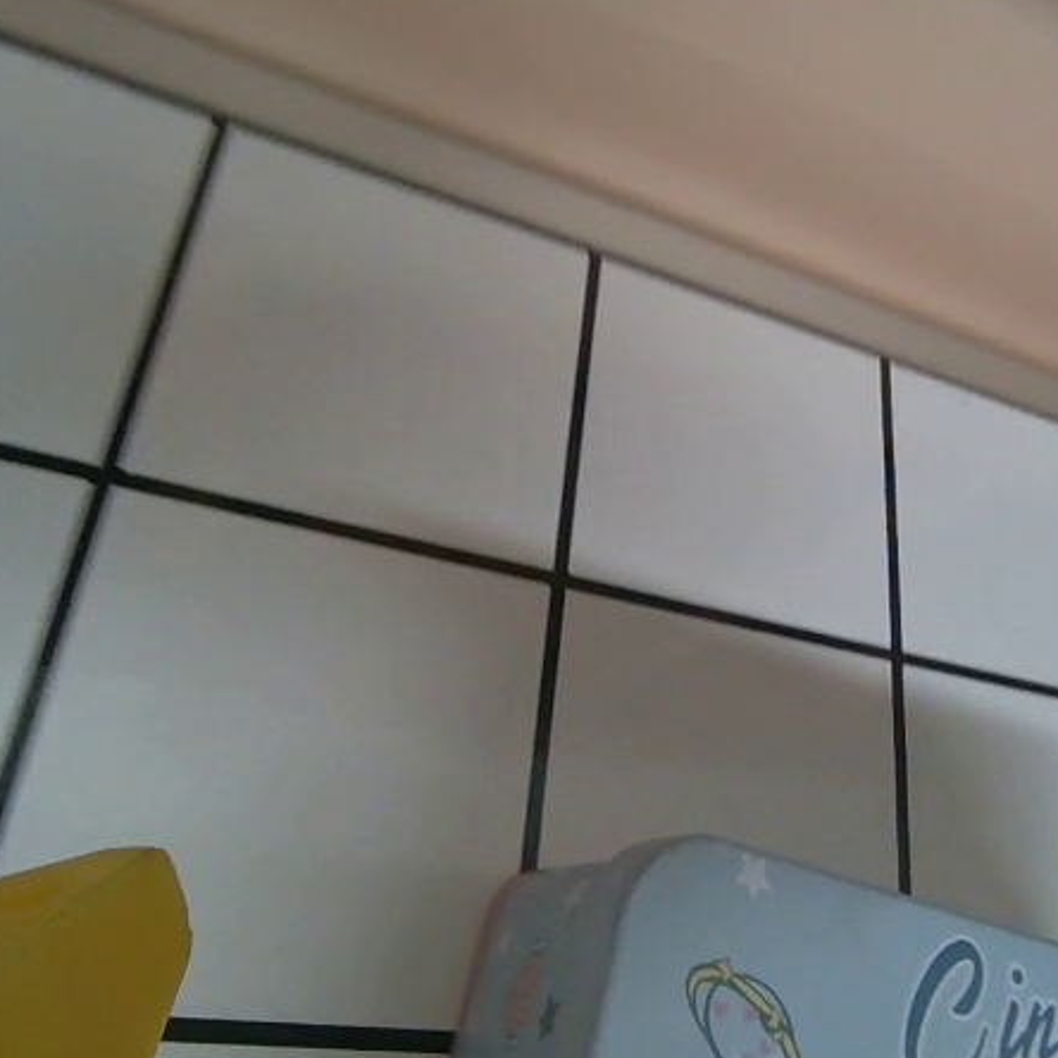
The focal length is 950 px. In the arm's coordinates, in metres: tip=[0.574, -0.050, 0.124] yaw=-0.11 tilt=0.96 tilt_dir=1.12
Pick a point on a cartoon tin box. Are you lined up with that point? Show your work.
Cartoon tin box: pixel (682, 975)
Going straight down, the gripper lands at: (394, 930)
Error right in the picture: about 0.024 m
Error up in the picture: about -0.007 m
Picture right, in the arm's axes = (cos(yaw), sin(yaw)) = (cos(-0.11), sin(-0.11)) = (0.994, -0.110)
Picture up, in the arm's axes = (-sin(yaw), cos(yaw)) = (0.110, 0.994)
Move = error right * picture right + error up * picture up = 0.024 * (0.994, -0.110) + (-0.007) * (0.110, 0.994) = (0.023, -0.010) m
New position = tip + move = (0.574, -0.050) + (0.023, -0.010) = (0.597, -0.060) m
Distance to move = sqrt(0.023^2 + (-0.010)^2) = 0.025 m
Lined up (within 0.02 m)? 0.025 >= 0.02, so no
